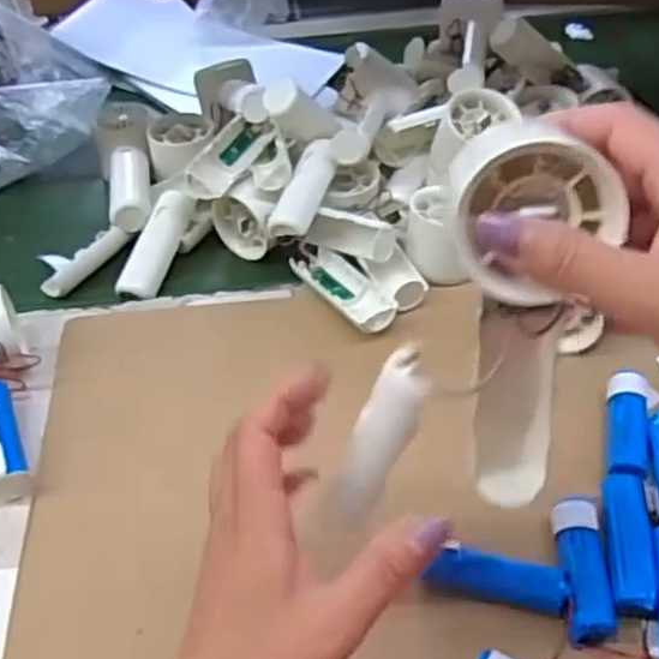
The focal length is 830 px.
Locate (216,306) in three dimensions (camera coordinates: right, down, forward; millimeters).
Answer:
(-84, -17, 608)

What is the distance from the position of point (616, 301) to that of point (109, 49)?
73.2 cm

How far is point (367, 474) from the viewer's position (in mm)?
359

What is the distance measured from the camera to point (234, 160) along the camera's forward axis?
639 mm

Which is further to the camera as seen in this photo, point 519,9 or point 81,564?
point 519,9

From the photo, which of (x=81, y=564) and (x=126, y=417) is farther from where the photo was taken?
(x=126, y=417)

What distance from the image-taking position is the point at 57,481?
0.500 m

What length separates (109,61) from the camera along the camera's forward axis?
854mm

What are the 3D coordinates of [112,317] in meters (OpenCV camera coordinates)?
(-0.159, -0.009, 0.598)

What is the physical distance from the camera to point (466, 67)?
0.666 meters

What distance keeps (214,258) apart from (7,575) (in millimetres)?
294

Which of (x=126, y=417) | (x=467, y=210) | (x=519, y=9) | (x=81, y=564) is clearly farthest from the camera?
(x=519, y=9)

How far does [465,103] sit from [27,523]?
41.8cm

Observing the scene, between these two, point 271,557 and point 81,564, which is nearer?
point 271,557

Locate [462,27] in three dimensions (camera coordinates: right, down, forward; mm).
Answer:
(115, -264, 715)

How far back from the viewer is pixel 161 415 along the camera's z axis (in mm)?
534

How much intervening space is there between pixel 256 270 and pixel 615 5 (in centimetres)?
58.9

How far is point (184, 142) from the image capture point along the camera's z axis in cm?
70.4

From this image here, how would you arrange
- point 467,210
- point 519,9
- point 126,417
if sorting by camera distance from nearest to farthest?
point 467,210
point 126,417
point 519,9

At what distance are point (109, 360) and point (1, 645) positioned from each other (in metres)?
0.194

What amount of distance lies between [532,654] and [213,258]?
0.382 meters

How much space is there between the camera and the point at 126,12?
89.6 cm

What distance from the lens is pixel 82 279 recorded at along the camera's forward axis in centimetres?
63.3
